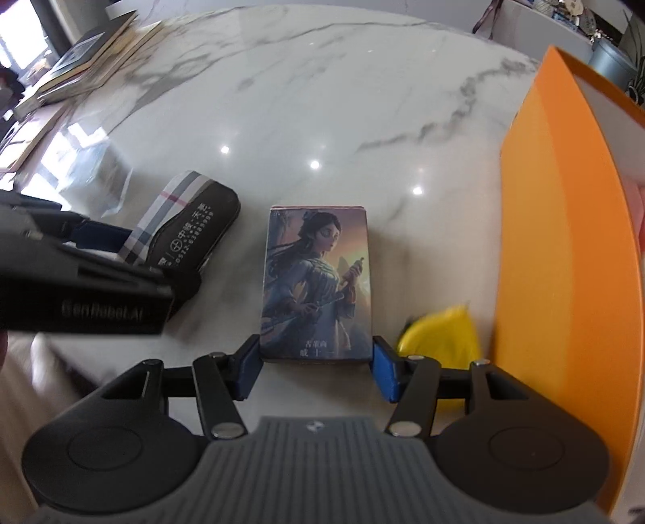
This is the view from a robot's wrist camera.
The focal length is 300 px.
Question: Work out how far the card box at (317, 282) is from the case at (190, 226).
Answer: approximately 0.089 m

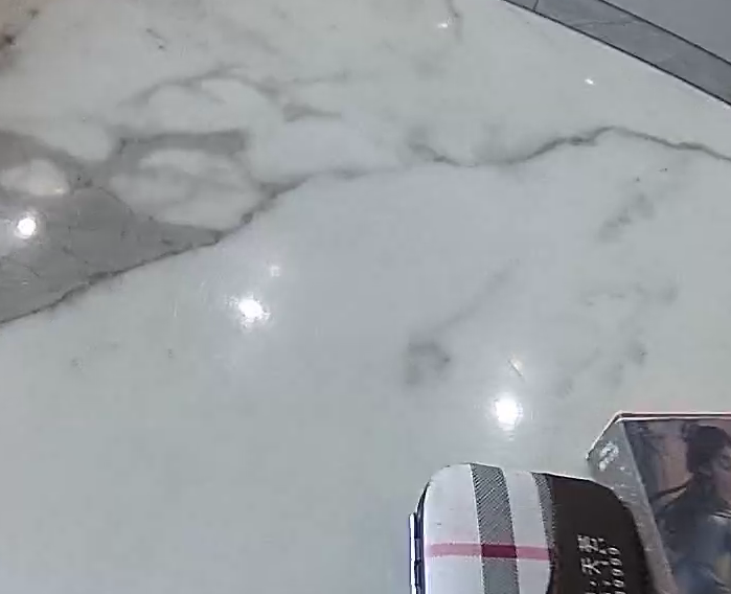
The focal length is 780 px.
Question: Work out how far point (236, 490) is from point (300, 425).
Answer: approximately 0.028 m

